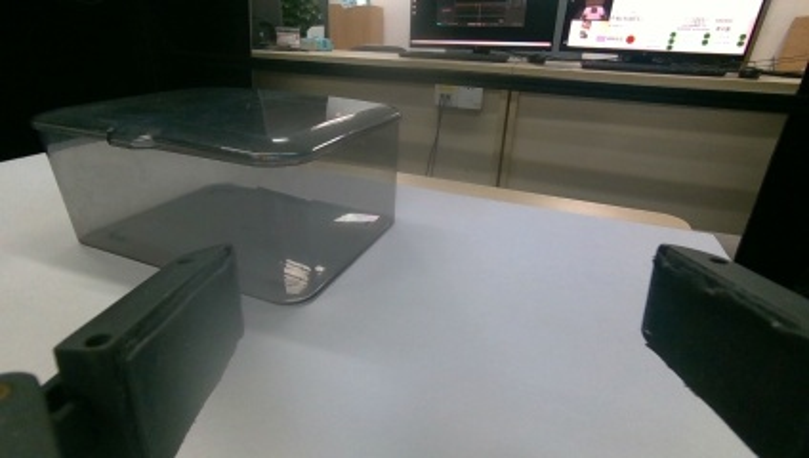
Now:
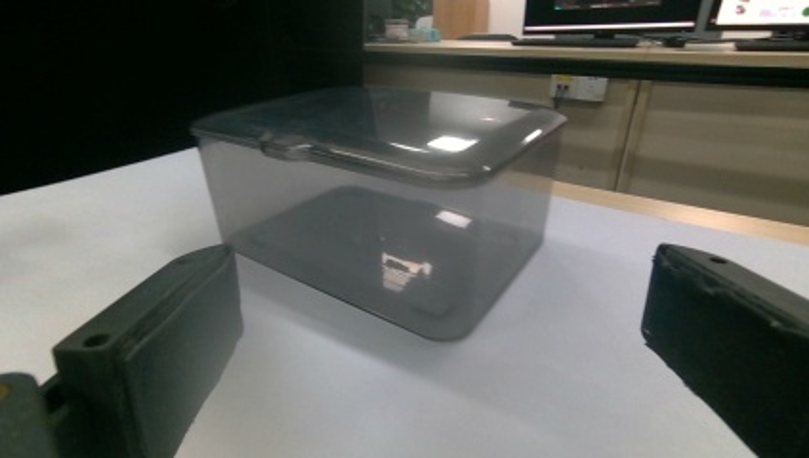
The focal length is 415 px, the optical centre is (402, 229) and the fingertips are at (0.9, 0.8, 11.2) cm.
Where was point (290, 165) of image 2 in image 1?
[137, 154]
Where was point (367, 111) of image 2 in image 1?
[219, 106]
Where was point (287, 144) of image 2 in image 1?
[132, 134]
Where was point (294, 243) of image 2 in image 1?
[153, 232]
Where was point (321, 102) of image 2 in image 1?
[178, 99]
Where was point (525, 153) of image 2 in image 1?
[351, 138]
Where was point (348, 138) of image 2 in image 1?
[192, 128]
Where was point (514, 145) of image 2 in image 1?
[343, 132]
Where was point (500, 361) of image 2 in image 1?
[341, 317]
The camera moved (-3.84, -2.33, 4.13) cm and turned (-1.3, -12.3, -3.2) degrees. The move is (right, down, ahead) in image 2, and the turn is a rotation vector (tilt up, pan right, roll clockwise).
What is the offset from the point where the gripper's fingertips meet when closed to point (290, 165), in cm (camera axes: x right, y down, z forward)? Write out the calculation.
In image 1: (137, 154)
Lens distortion: small
Without the rotation = (137, 154) rotated by (1.3, 12.3, 3.2) degrees = (252, 141)
Shift in x = 252 - 290 = -38 px
Pixels from centre = 252 - 402 = -150 px
Depth = (focal length · move right - pixels from centre · move ahead) / shift = (415 · (-3.84) - (-150) · 4.13) / (-38) = (-1593.6 - (-619.5)) / (-38) = -974.1 / (-38) = 25.6 cm
Right of the camera = (x - centre x) · depth / focal length = (290 - 402) · 25.6 / 415 = -6.9 cm
Down from the camera = (y - centre y) · depth / focal length = (165 - 229) · 25.6 / 415 = -3.9 cm
From the fingertips = (right, down, depth) - fingertips = (-6.9, -3.9, 25.6) - (0.9, 0.8, 11.2) = (-7.8, -4.7, 14.4) cm
If I closed now, would that point be between the fingertips? no
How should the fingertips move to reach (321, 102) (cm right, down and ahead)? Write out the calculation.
In image 1: (178, 99)
Lens distortion: small
Without the rotation = (178, 99) rotated by (1.3, 12.3, 3.2) degrees = (288, 91)
Shift in x = 288 - 321 = -33 px
Pixels from centre = 288 - 402 = -114 px
Depth = (focal length · move right - pixels from centre · move ahead) / shift = (415 · (-3.84) - (-114) · 4.13) / (-33) = (-1593.6 - (-470.82)) / (-33) = -1122.78 / (-33) = 34.0 cm
Right of the camera ≈ -6.7 cm
Down from the camera ≈ -10.5 cm
From the fingertips = (right, down, depth) - fingertips = (-6.7, -10.5, 34.0) - (0.9, 0.8, 11.2) = (-7.6, -11.3, 22.8) cm
If I closed now, would that point be between the fingertips? no
